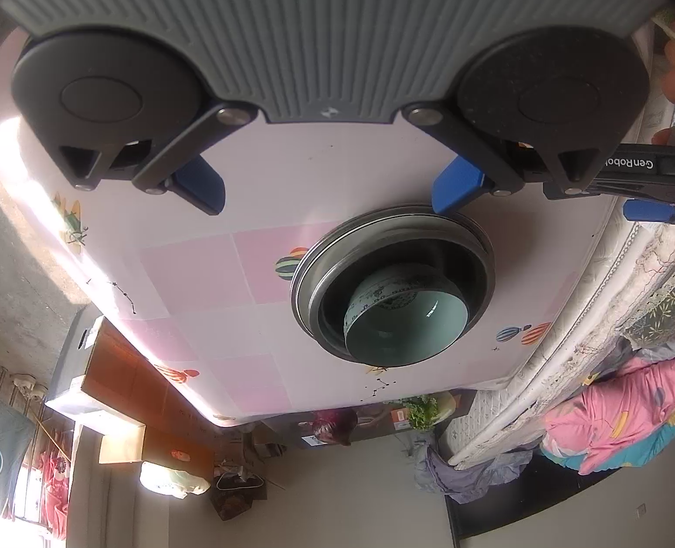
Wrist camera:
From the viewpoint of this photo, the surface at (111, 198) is 226 mm away.
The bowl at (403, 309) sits 328 mm from the camera.
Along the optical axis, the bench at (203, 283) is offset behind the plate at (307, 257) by 54 mm.
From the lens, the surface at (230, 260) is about 295 mm away.
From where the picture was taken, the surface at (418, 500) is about 1488 mm away.
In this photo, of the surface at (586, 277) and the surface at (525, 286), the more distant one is the surface at (586, 277).
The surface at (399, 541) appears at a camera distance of 1325 mm.
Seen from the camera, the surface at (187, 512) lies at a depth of 1123 mm.
